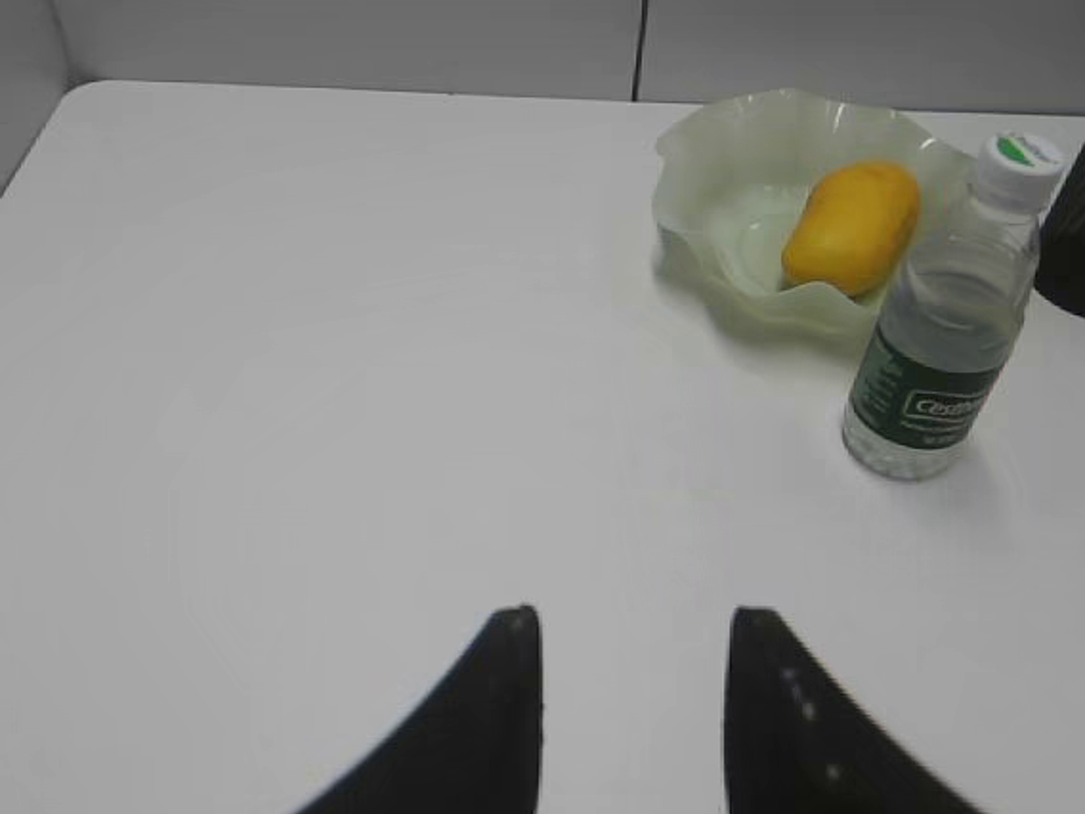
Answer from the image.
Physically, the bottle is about 0.17 meters in length.
